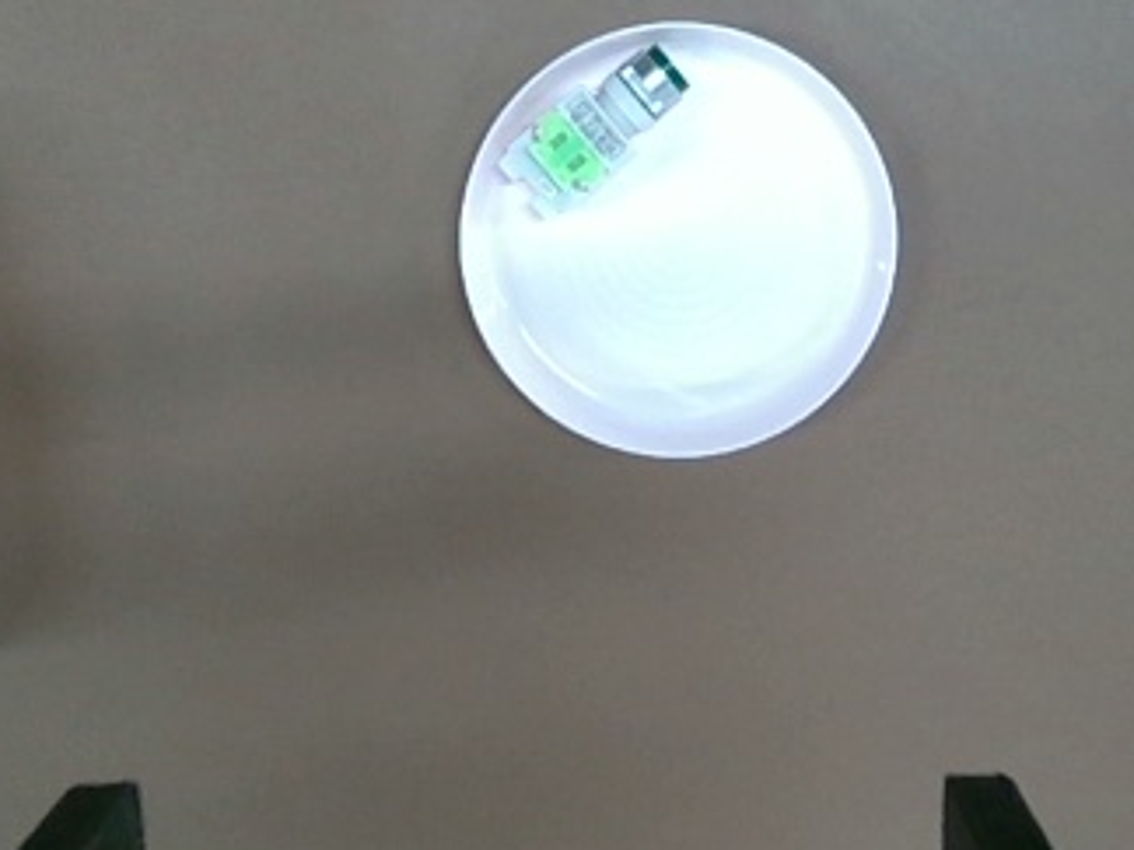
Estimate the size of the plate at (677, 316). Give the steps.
Actual size ≈ 18.4 cm
Edges: (677, 22), (677, 456)
Apparent size = 456 − 22 = 434 px
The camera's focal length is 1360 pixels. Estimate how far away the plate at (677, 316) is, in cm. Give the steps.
Distance from the camera = focal length × actual size ÷ apparent size = 1360 × 18.4 ÷ 434 = 57.7 cm
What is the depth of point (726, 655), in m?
0.61
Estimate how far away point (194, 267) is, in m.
0.60
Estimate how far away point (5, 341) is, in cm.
60.8
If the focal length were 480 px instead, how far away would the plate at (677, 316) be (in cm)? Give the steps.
Distance from the camera = focal length × actual size ÷ apparent size = 480 × 18.4 ÷ 434 = 20.4 cm
